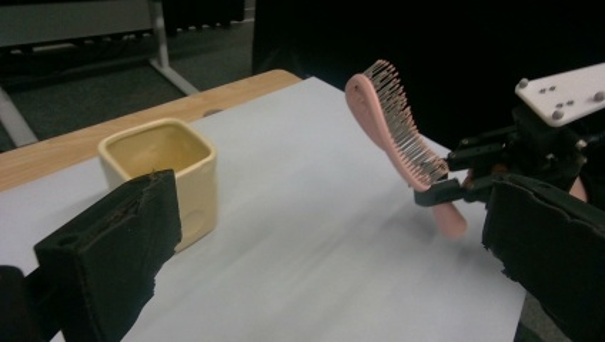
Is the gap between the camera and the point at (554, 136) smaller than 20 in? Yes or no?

Yes.

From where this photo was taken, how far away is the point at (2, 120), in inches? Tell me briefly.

From the viewpoint of this photo, the point at (2, 120) is 50.3 in away.

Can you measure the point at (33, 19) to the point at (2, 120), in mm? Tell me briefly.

distance from the point at (33, 19) to the point at (2, 120) is roughly 447 mm

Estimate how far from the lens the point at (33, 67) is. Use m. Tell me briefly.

Relative to the camera, the point at (33, 67) sits at a depth of 1.630 m.

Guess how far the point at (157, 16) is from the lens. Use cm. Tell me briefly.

The z-distance from the camera to the point at (157, 16) is 158.4 cm.

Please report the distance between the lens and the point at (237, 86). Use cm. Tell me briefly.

Seen from the camera, the point at (237, 86) lies at a depth of 64.2 cm.

